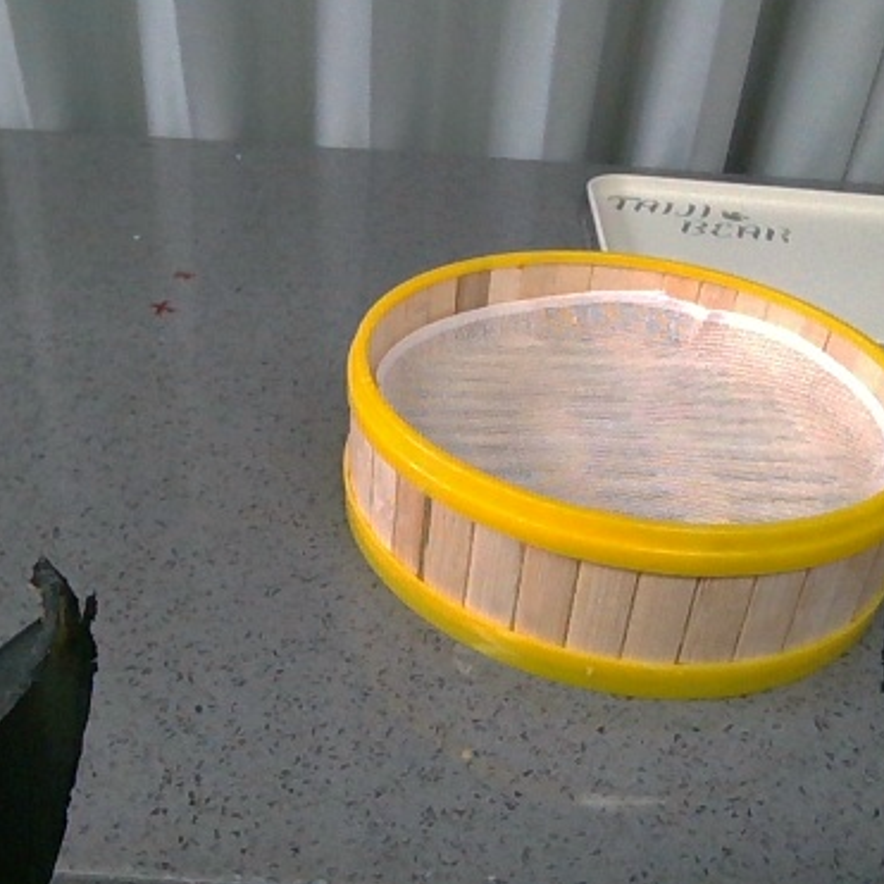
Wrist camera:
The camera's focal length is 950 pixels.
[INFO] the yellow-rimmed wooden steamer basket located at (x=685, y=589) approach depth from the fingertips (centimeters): 14.1
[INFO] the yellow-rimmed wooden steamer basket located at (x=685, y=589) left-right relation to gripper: right
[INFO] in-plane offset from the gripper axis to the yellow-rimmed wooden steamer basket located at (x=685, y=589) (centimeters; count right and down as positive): [7.6, 10.7]
